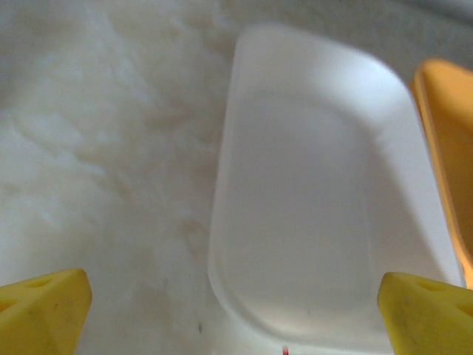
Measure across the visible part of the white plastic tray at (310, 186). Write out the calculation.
Physical size ≈ 16.4 cm
Edges: (216, 180), (442, 210)
Size in the image = √((442 − 216)² + (210 − 180)²) = 228 px
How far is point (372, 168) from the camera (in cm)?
27.9
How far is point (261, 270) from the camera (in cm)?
21.2
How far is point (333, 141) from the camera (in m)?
0.29
